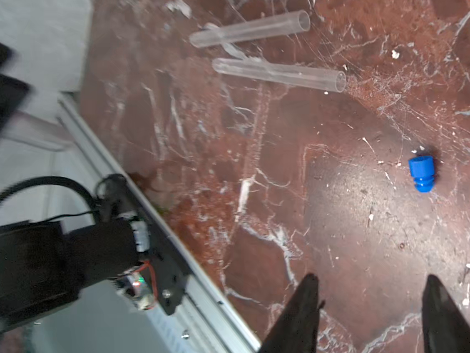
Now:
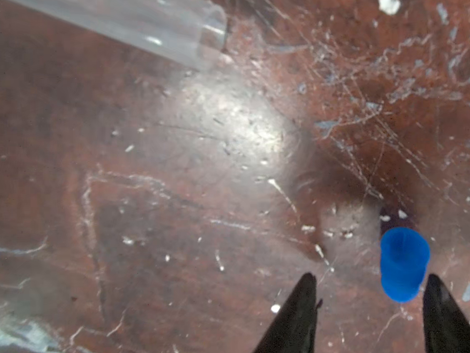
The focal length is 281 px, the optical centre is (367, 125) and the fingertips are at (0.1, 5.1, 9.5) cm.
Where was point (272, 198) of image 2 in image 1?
[364, 147]
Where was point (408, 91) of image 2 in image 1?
[410, 85]
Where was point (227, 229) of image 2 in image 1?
[349, 166]
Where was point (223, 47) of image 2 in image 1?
[345, 86]
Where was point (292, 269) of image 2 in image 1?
[377, 187]
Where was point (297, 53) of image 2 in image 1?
[367, 82]
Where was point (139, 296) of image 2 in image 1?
[316, 209]
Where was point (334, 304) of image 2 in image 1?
[399, 212]
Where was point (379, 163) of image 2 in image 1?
[405, 121]
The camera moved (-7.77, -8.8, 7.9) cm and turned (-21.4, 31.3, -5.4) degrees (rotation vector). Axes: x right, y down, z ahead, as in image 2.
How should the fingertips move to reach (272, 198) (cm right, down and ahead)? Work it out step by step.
In image 1: (364, 147)
Lens distortion: small
Without the rotation = (364, 147) rotated by (21.4, -31.3, 5.4) degrees = (189, 21)
Parallax in y = 21 − 198 = -177 px
Pixels from centre = 21 − 125 = -104 px
Depth = (focal length × move down − pixels from centre × move ahead) ÷ parallax = (281 × (-8.8) − (-104) × 7.9) ÷ (-177) = (-2472.8 − (-821.6)) ÷ (-177) = -1651.2 ÷ (-177) = 9.3 cm
Right of the camera ≈ -3.2 cm
Down from the camera ≈ 2.2 cm
From the fingertips = (right, down, depth) − fingertips = (-3.2, 2.2, 9.3) − (0.1, 5.1, 9.5) = (-3.3, -2.9, -0.2) cm
If I closed now, would that point be between the fingertips? no
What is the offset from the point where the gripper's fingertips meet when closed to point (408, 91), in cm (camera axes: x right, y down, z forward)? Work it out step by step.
In image 1: (410, 85)
Lens distortion: small
Without the rotation = (410, 85) rotated by (21.4, -31.3, 5.4) degrees = (253, -47)
Parallax in x = 253 − 408 = -155 px
Pixels from centre = 253 − 367 = -114 px
Depth = (focal length × move right − pixels from centre × move ahead) ÷ parallax = (281 × (-7.77) − (-114) × 7.9) ÷ (-155) = (-2183.37 − (-900.6)) ÷ (-155) = -1282.77 ÷ (-155) = 8.3 cm
Right of the camera = (x − centre x) × depth ÷ focal length = (408 − 367) × 8.3 ÷ 281 = 1.2 cm
Down from the camera = (y − centre y) × depth ÷ focal length = (91 − 125) × 8.3 ÷ 281 = -1.0 cm
From the fingertips = (right, down, depth) − fingertips = (1.2, -1.0, 8.3) − (0.1, 5.1, 9.5) = (1.1, -6.1, -1.2) cm
If I closed now, would that point be between the fingertips? no
